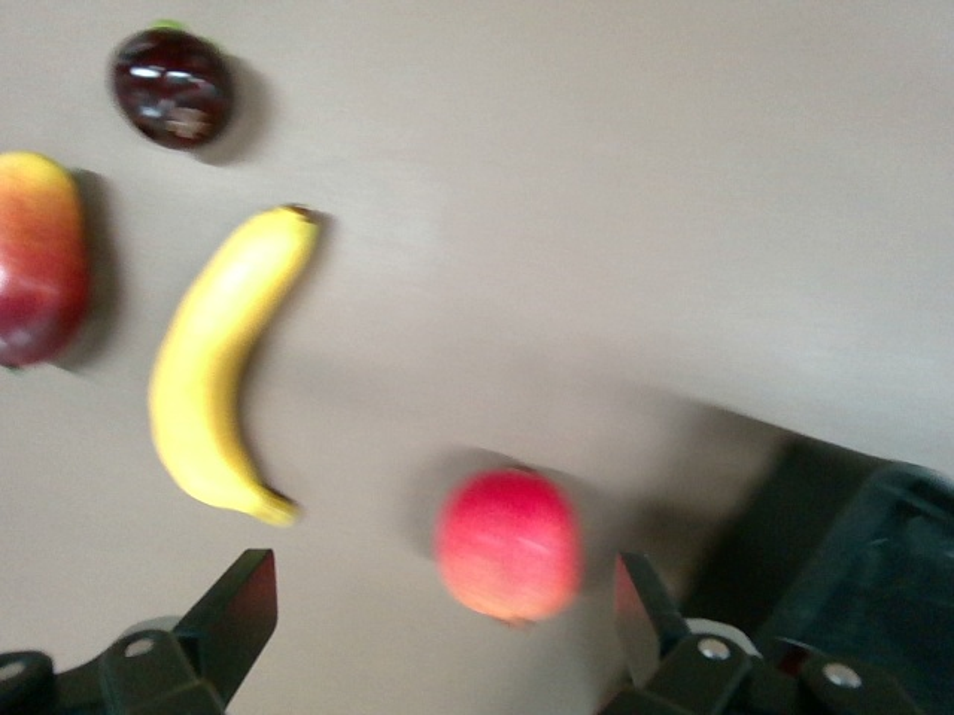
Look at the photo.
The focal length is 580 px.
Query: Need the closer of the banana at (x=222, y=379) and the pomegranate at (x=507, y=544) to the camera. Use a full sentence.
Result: The banana at (x=222, y=379) and the pomegranate at (x=507, y=544) differ in depth, and the closer of them is the pomegranate.
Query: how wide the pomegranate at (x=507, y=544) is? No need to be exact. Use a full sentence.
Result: Width-wise, the pomegranate at (x=507, y=544) comes in at 8 cm.
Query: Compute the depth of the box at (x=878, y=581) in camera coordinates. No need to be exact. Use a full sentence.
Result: From the viewpoint of this photo, the box at (x=878, y=581) is 34 cm away.
